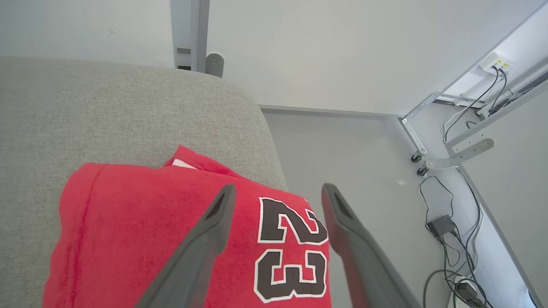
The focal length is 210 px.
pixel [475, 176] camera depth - 58 cm
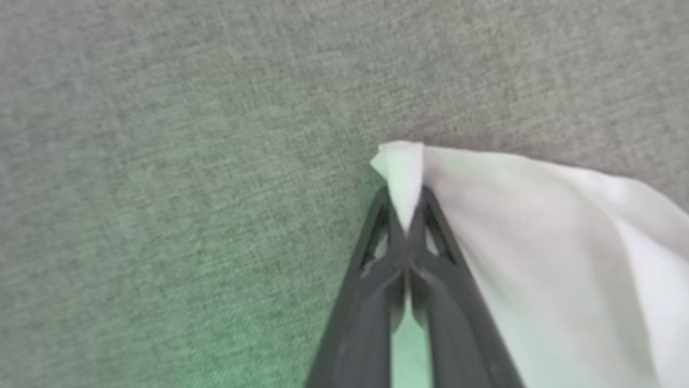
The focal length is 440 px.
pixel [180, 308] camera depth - 11 cm
